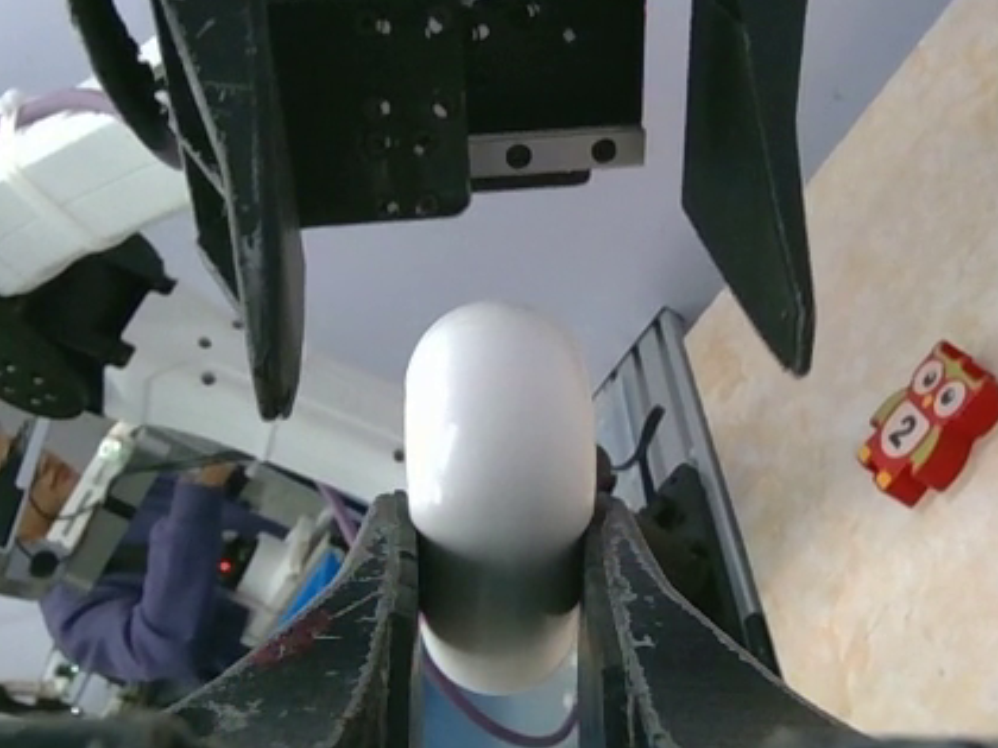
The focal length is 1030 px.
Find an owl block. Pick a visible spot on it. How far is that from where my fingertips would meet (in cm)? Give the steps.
Where the fingertips would meet: at (517, 517), depth: about 14.9 cm
Owl block: at (932, 421), depth: about 46.1 cm
Forward = object depth - fingertip depth = 46.1 - 14.9 = 31.2 cm
Right of the fingertips: about 17.8 cm
Down from the fingertips: about 0.0 cm
Total distance = sqrt(forward^2 + right^2 + down^2) = sqrt(31.2^2 + 17.8^2 + 0.0^2) = 35.9 cm
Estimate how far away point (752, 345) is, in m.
0.694
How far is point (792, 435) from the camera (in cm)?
59.4
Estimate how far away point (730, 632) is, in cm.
54.2
